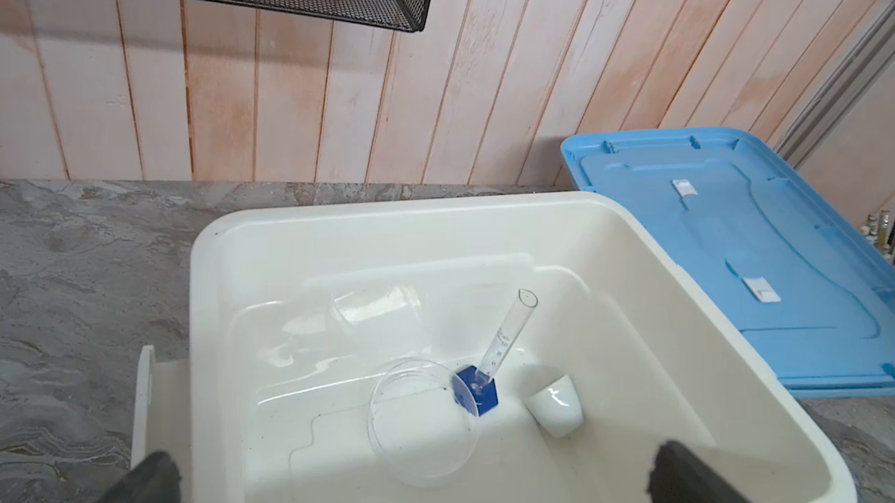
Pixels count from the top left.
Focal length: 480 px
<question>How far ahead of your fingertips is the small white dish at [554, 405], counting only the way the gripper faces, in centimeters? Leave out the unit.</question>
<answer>23.0</answer>
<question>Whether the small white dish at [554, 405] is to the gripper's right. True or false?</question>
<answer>True.</answer>
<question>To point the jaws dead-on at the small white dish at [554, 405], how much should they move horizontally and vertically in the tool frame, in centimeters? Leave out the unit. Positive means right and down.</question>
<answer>[12.4, 24.3]</answer>
